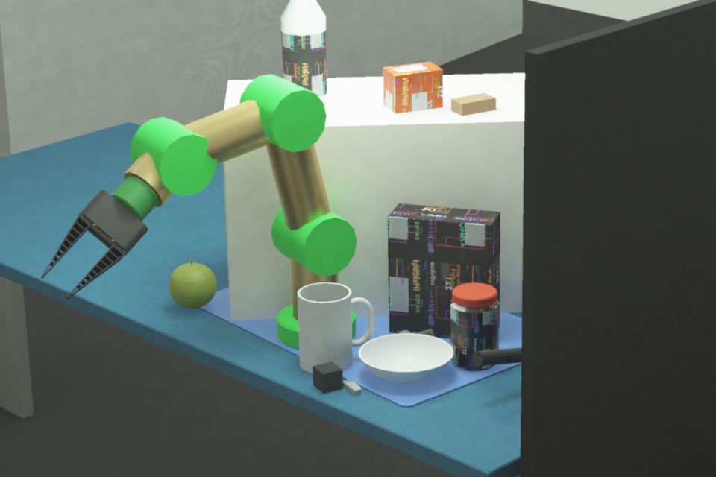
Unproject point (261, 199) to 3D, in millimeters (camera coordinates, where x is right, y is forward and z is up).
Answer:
(-149, 2983, 60)

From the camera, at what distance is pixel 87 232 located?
3.451 meters

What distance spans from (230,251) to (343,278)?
0.182 m

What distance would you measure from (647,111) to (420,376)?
0.554m

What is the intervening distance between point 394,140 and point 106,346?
2341 millimetres

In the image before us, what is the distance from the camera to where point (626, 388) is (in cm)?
258.8

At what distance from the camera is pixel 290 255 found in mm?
2917

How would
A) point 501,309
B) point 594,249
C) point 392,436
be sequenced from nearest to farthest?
point 594,249, point 392,436, point 501,309

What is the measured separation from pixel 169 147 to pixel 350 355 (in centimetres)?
41.0

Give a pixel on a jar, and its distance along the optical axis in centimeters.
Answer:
[473,323], 282.1 centimeters

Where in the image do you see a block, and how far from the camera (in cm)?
(327,377), 279.2 cm

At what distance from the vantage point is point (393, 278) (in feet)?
9.708

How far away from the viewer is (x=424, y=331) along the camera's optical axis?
2.947 meters

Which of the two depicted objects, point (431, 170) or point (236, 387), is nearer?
point (431, 170)

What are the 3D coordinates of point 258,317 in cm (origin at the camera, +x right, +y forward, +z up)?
(-15.7, 305.2, -12.5)

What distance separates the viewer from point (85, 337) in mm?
5202

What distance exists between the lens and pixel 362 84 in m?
3.155

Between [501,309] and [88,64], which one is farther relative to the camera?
[88,64]

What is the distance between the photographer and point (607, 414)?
101.20 inches
